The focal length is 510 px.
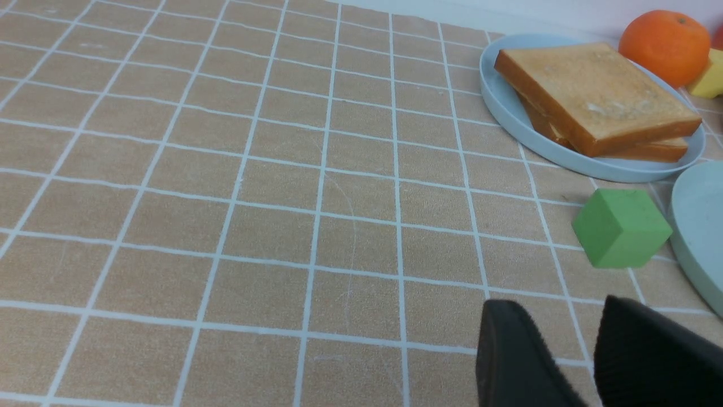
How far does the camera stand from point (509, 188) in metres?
0.340

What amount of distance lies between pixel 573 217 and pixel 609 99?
108 millimetres

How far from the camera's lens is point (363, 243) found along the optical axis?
283 mm

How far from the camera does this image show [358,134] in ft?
1.143

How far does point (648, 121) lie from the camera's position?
365 millimetres

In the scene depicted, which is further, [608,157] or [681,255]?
[608,157]

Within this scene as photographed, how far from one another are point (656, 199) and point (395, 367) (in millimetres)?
244

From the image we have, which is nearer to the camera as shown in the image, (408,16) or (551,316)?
(551,316)

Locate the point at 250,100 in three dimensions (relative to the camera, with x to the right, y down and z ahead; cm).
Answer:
(-7.8, -7.5, 35.0)

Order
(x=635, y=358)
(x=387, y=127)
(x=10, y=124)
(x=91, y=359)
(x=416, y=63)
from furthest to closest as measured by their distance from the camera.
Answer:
1. (x=416, y=63)
2. (x=387, y=127)
3. (x=10, y=124)
4. (x=91, y=359)
5. (x=635, y=358)

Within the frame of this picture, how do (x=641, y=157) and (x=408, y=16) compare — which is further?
(x=408, y=16)

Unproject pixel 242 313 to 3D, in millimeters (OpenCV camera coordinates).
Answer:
(-57, 48, 239)

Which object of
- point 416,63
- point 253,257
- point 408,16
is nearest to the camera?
point 253,257

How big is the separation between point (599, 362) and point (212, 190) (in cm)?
22.6

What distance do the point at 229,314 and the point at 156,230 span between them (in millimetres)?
63

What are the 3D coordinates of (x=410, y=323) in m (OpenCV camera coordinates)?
(0.023, 0.056, 0.253)

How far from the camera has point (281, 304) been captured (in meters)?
0.246

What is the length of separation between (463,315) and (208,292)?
0.127 meters

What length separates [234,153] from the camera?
1.021 ft

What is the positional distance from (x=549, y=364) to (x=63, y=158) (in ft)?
0.924

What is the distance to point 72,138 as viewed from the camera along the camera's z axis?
0.294 m

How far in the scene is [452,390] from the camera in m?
0.233

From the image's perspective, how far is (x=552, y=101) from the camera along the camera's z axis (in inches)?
14.48
